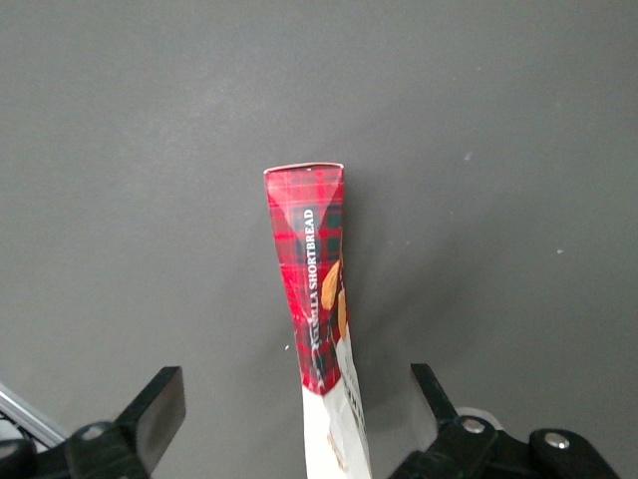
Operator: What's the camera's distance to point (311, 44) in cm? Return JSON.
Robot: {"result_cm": 28.6}
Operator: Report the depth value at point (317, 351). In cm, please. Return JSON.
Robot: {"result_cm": 19.8}
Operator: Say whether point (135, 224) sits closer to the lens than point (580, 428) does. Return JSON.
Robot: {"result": true}
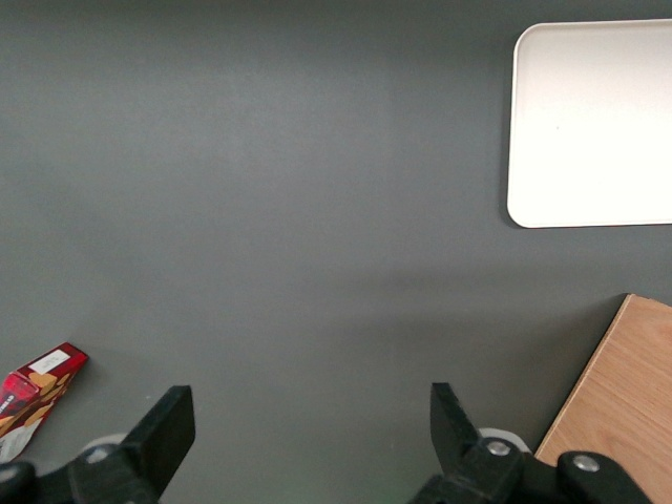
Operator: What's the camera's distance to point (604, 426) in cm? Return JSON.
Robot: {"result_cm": 54.2}
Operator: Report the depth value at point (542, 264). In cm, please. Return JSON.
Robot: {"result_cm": 59.0}
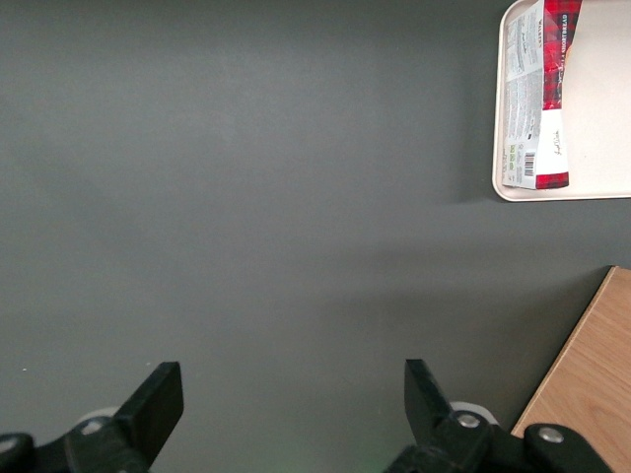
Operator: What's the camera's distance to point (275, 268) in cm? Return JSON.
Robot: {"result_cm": 58.5}
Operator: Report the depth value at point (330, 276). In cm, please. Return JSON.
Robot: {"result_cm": 58.6}
